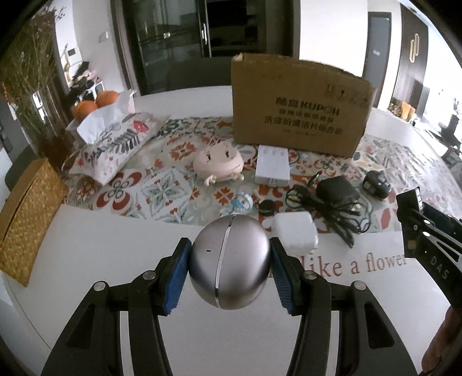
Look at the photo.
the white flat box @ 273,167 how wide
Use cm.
5.0 cm.
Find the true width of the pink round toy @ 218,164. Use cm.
6.9 cm.
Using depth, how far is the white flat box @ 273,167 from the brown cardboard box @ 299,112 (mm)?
100 mm.
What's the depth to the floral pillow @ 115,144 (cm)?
26.7 cm.
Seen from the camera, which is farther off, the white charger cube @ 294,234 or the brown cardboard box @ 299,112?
The brown cardboard box.
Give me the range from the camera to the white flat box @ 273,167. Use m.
0.247 m.
